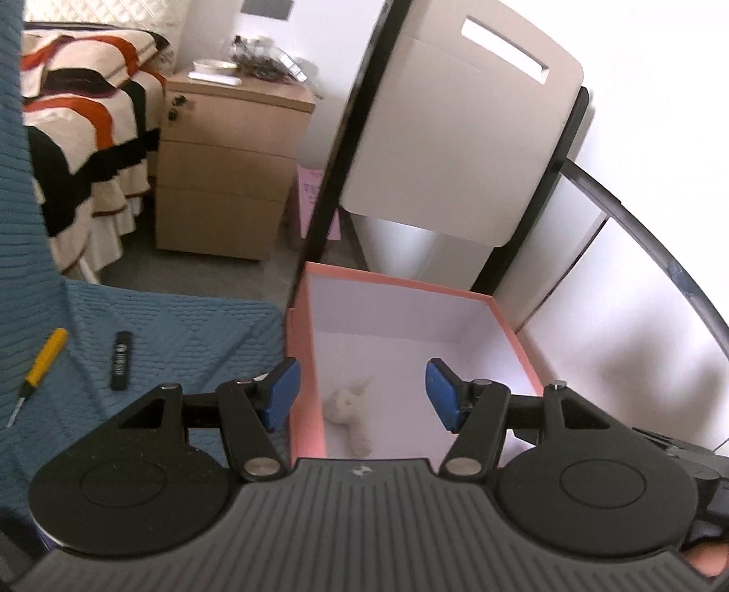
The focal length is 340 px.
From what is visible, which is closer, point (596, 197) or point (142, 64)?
point (596, 197)

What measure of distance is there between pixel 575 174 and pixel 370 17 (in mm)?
1058

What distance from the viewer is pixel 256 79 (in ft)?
2.779

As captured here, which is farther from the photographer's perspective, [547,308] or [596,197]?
[547,308]

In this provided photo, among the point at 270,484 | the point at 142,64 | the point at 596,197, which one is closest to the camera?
the point at 270,484

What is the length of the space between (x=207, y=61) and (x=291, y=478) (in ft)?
3.778

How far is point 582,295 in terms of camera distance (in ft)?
1.390

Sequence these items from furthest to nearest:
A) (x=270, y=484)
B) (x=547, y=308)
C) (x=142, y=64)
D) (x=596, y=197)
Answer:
(x=142, y=64) → (x=547, y=308) → (x=596, y=197) → (x=270, y=484)

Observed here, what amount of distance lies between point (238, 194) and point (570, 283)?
90.2 cm

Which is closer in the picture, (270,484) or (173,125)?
(270,484)

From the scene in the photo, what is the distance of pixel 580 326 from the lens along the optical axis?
16.64 inches

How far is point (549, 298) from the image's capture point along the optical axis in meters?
0.480

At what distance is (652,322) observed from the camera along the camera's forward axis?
1.036 feet

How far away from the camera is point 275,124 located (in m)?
0.835

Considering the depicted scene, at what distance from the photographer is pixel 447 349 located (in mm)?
572

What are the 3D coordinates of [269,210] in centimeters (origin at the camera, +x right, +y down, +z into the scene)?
(-29.6, -23.2, 103.2)

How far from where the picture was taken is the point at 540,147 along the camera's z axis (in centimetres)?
43.1

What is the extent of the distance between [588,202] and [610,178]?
5.9 centimetres

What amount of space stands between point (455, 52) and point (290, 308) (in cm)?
41.7

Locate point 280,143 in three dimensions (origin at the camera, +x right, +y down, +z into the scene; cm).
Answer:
(-22.9, -39.5, 87.9)

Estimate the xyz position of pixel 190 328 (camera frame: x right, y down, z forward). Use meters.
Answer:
(-0.240, 0.062, 0.431)

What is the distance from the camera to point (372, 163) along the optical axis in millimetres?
403

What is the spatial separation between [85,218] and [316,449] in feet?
2.063
